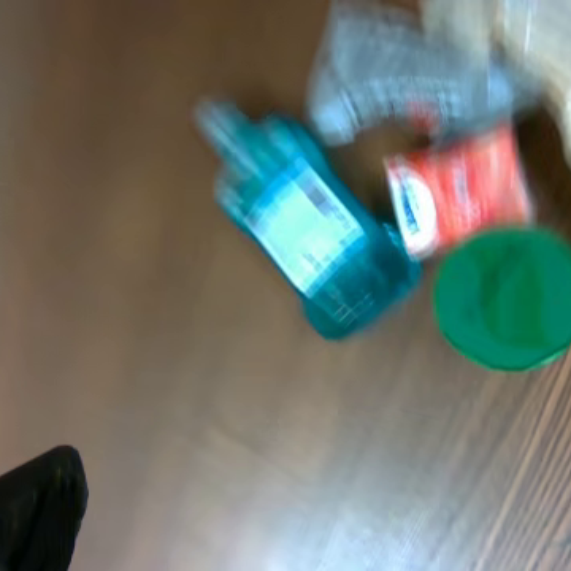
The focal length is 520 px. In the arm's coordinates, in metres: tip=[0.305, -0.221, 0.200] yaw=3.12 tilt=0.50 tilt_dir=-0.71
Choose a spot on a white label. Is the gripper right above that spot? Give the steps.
White label: at (303, 227)
Where the gripper would land: (485, 303)
Offset right in the picture ≈ -0.099 m
Offset up in the picture ≈ 0.044 m
Picture right, in the arm's axes = (cos(yaw), sin(yaw)) = (cos(3.12), sin(3.12)) = (-1.000, 0.022)
Picture up, in the arm's axes = (-sin(yaw), cos(yaw)) = (-0.022, -1.000)
Move = offset right × picture right + offset up × picture up = -0.099 × (-1.000, 0.022) + 0.044 × (-0.022, -1.000) = (0.098, -0.046) m
Goal = tip + move = (0.305, -0.221) + (0.098, -0.046) = (0.403, -0.267) m
Length of the move = √(0.098² + (-0.046)²) = 0.108 m
Lined up (within 0.02 m)? 0.108 ≥ 0.02, so no
